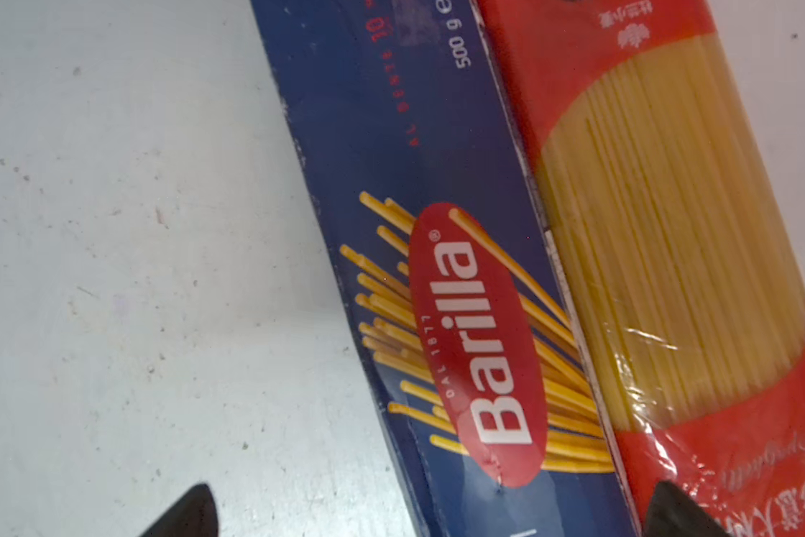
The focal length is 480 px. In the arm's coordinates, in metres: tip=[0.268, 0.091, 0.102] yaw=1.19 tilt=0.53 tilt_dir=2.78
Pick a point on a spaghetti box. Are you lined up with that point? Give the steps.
Spaghetti box: pixel (397, 103)
Going straight down, the gripper lands at: (421, 417)
Error right in the image ≈ -0.008 m
Error up in the image ≈ 0.092 m
Image right, in the arm's axes = (cos(yaw), sin(yaw)) = (cos(1.19), sin(1.19)) = (0.372, 0.928)
Image up, in the arm's axes = (-sin(yaw), cos(yaw)) = (-0.928, 0.372)
Move = error right × image right + error up × image up = -0.008 × (0.372, 0.928) + 0.092 × (-0.928, 0.372) = (-0.088, 0.027) m
New position = tip + move = (0.268, 0.091) + (-0.088, 0.027) = (0.180, 0.118) m
Distance to move = √((-0.088)² + 0.027²) = 0.092 m
Lined up (within 0.02 m)? 0.092 ≥ 0.02, so no
